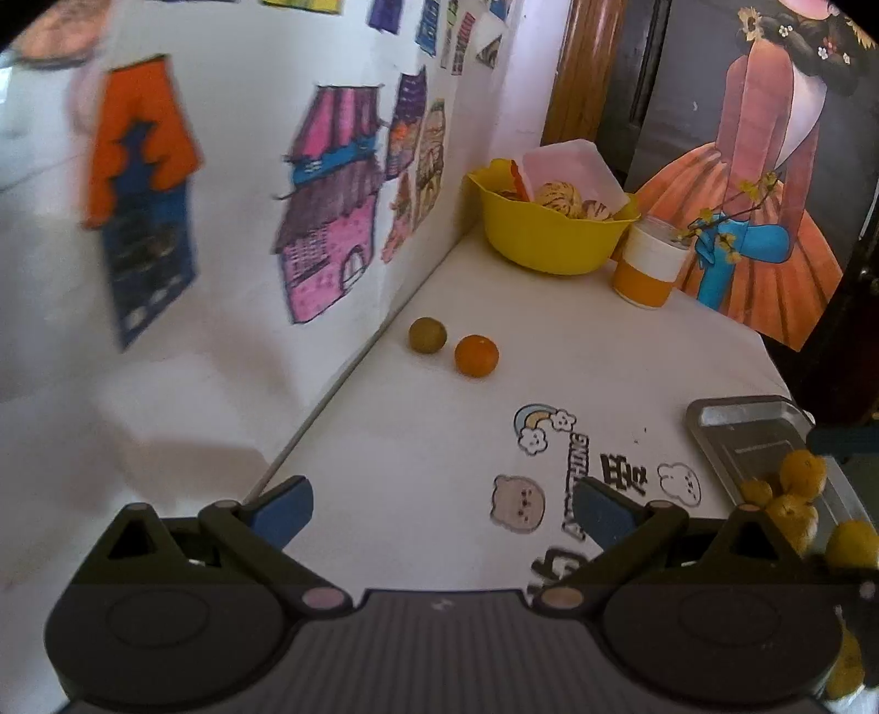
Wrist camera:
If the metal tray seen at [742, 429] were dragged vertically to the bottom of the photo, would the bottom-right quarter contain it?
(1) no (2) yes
(2)
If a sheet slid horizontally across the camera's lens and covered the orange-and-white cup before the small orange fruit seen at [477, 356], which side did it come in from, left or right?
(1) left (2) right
(2)
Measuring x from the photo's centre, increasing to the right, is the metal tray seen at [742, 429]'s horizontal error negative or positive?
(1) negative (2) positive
(2)
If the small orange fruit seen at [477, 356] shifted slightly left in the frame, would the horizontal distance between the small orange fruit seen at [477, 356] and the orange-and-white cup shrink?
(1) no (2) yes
(1)
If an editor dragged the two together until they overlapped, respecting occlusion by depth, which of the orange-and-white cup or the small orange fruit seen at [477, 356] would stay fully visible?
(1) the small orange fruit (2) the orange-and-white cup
(1)
